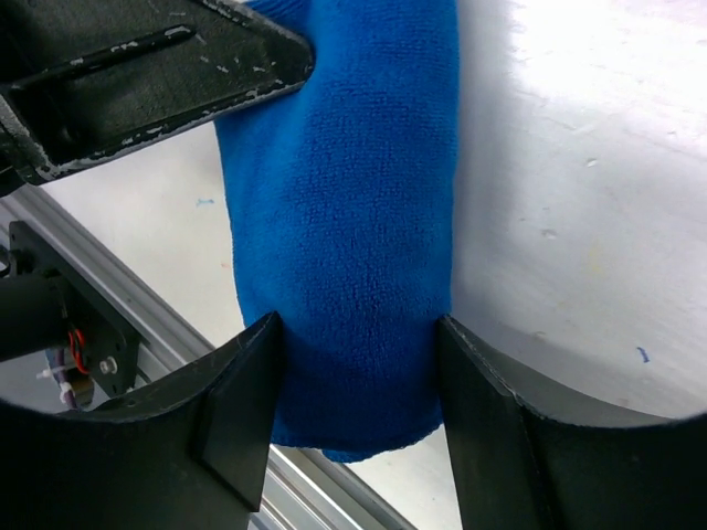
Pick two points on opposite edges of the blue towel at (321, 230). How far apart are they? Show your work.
Physical size ≈ 7.2 cm
Edge pixels: (232, 230), (451, 230)
Apparent size = 451 − 232 = 219 px
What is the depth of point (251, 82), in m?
0.128
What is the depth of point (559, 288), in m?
0.143
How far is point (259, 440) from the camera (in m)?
0.106
